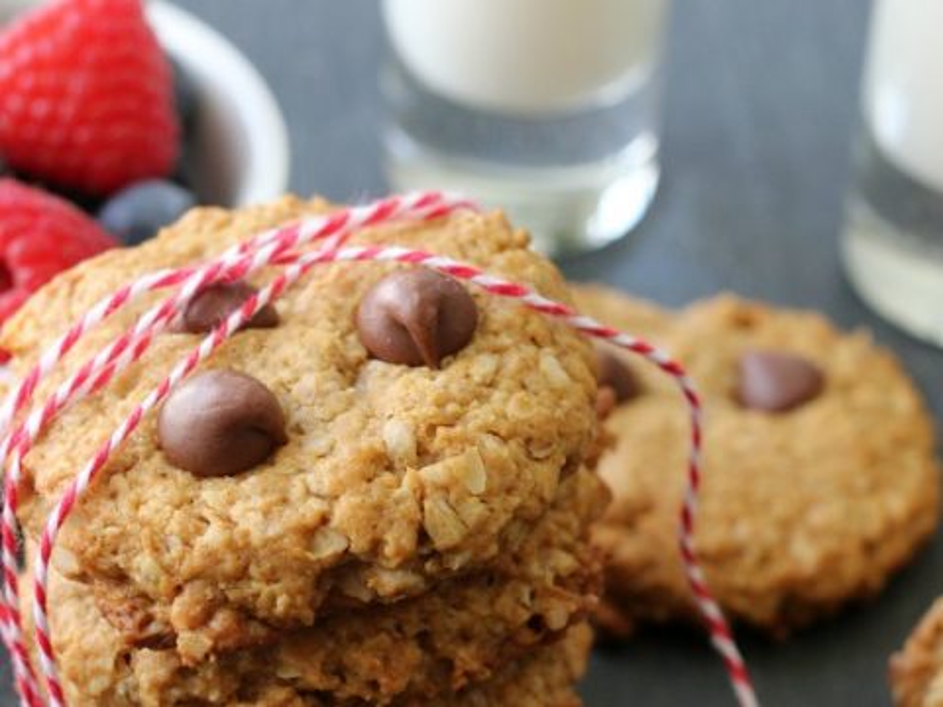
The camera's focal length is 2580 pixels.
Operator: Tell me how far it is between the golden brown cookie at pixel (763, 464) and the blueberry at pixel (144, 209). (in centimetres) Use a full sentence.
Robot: Measured in 3D, the distance from the golden brown cookie at pixel (763, 464) to the blueberry at pixel (144, 209) is 11.2 cm.
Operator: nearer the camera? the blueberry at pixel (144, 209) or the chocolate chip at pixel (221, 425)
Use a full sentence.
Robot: Of the two, the blueberry at pixel (144, 209) and the chocolate chip at pixel (221, 425), the one nearest the camera is the chocolate chip.
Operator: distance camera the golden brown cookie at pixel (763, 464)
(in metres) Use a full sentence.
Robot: The z-distance from the camera to the golden brown cookie at pixel (763, 464) is 0.432 m.
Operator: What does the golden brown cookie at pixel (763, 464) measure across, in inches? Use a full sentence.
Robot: For the golden brown cookie at pixel (763, 464), the width is 2.2 in.
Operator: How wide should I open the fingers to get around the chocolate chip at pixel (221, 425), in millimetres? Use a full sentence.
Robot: The chocolate chip at pixel (221, 425) has a width of 16 mm.
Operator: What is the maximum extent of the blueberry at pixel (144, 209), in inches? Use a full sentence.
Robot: The maximum extent of the blueberry at pixel (144, 209) is roughly 0.6 in.
